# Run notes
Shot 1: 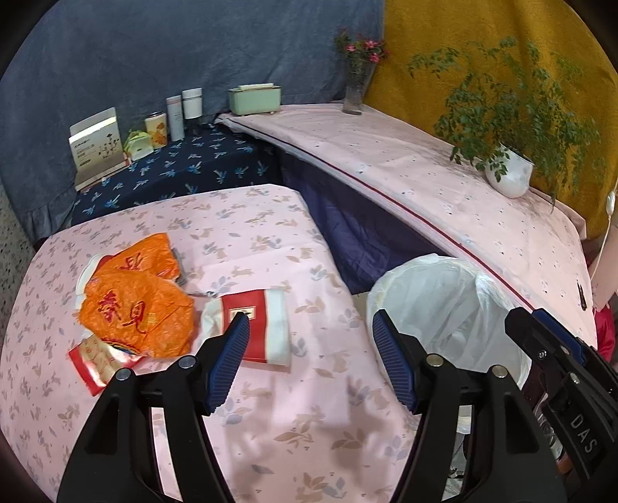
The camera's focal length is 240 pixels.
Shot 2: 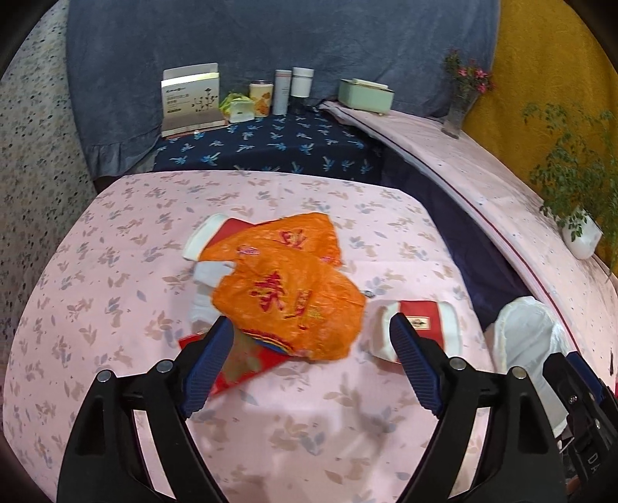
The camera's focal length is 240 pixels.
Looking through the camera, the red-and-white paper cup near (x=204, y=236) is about 24.3 cm away.
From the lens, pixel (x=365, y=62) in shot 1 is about 78.3 cm away.
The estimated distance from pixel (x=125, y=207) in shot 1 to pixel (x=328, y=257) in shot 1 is 56.3 cm.
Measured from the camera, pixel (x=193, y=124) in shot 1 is 80.7 cm away.
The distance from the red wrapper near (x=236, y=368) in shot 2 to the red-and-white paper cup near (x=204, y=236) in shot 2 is 14.3 cm.
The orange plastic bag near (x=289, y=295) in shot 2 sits 19.0 cm from the camera.
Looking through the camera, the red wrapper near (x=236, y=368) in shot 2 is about 16.9 cm away.
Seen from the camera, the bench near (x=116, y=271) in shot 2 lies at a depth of 23.3 cm.
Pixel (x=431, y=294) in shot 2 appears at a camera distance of 27.4 cm.
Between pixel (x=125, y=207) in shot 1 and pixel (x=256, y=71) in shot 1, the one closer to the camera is pixel (x=125, y=207) in shot 1.
